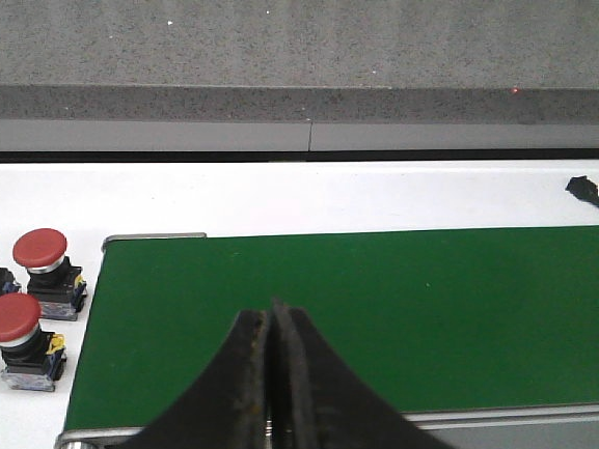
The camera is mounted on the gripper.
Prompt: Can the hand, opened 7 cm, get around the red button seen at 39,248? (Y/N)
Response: Y

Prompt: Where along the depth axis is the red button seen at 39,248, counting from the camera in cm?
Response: That's 37.7 cm.

